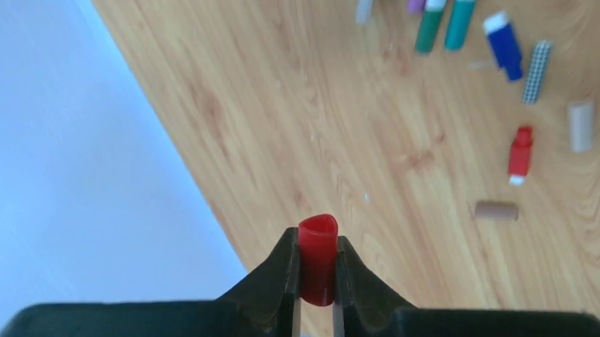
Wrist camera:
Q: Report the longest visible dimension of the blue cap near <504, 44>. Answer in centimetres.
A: 4.1 cm
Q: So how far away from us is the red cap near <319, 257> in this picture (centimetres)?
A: 11.7 cm
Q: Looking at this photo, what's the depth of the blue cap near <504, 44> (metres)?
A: 0.219 m
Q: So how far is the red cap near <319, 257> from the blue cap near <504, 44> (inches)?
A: 7.3 in
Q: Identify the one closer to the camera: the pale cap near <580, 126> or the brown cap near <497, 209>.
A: the pale cap
